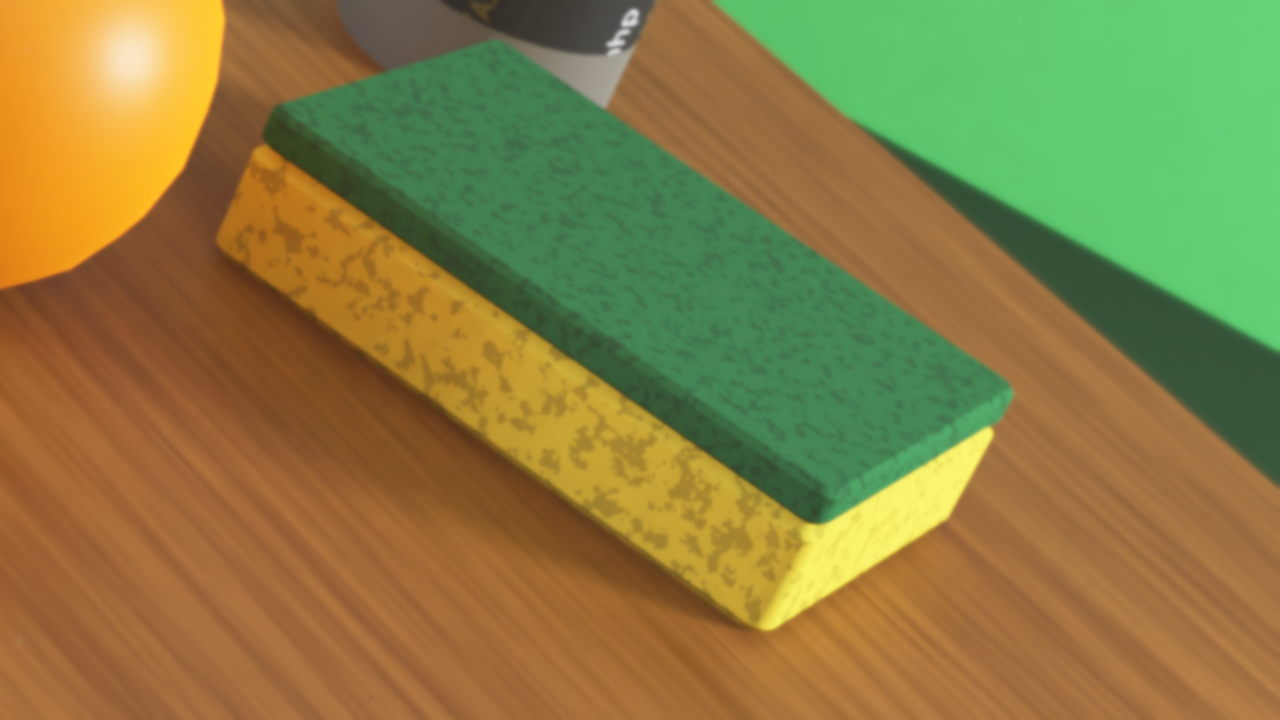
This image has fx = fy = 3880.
Has the sponge at (614, 325) got more than 1100 mm of space between it and the camera? Yes or no?
no
What's the z-distance of the point at (678, 182) from the camera? Measure in millimeters. Leave out the unit.
564
I need the actual distance from the sponge at (614, 325) to the point at (787, 300), not the on-screen one. Measure in millimeters. Leave out the unit.
38
The point at (957, 11) is how far from the camera? Measure in millimeters. Leave out the unit.
1465
Out of the point at (1267, 504) and the point at (76, 41), which one is the farther away?
point at (1267, 504)
